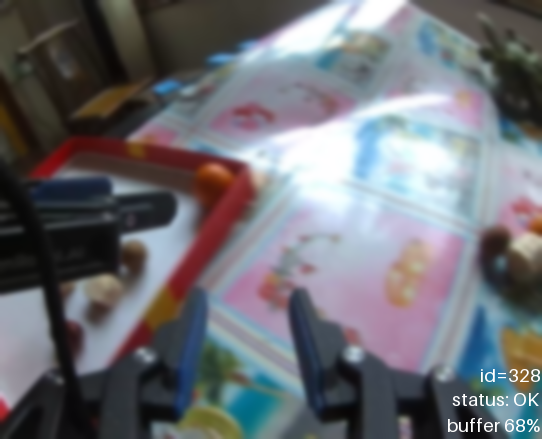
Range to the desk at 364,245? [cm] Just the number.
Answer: 20.1
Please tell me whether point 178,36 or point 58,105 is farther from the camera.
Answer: point 178,36
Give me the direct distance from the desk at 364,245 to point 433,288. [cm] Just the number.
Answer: 5.6
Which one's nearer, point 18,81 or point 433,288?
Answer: point 433,288
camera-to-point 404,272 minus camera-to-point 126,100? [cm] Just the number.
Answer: -110.4
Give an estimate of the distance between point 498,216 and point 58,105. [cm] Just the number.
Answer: 186.9
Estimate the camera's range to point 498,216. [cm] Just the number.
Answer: 19.5
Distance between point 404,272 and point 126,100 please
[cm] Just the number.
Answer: 149.0
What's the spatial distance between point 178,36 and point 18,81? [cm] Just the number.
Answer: 105.0
